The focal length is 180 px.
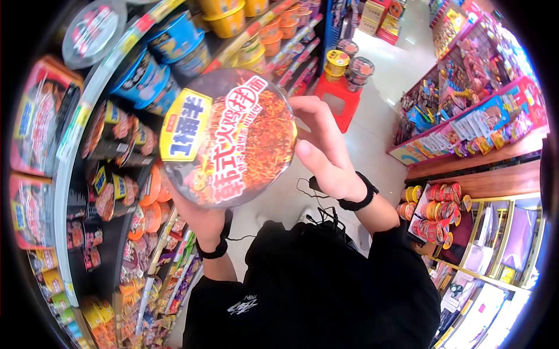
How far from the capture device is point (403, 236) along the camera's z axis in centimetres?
26.4

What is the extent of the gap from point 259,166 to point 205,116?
0.258 ft

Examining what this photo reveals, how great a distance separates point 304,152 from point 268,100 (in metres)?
0.061

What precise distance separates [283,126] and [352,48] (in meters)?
1.046

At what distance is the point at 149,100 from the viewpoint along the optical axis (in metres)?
0.303

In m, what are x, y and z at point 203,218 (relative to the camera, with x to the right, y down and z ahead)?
(-0.105, 0.055, 0.219)

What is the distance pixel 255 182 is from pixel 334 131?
94 mm

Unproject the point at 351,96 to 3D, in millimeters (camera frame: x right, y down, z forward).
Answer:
(470, -554, 1057)

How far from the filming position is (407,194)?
3.948 feet

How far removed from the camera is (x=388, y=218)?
306 millimetres

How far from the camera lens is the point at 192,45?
309 mm

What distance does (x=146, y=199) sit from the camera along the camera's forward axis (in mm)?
447

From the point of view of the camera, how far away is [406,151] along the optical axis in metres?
1.127

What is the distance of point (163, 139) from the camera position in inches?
6.52

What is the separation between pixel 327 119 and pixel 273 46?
2.484 ft

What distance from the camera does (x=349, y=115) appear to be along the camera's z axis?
1.321m

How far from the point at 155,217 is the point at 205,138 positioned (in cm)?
57.6

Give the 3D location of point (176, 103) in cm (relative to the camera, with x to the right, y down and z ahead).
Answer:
(-11.9, -8.3, 16.3)
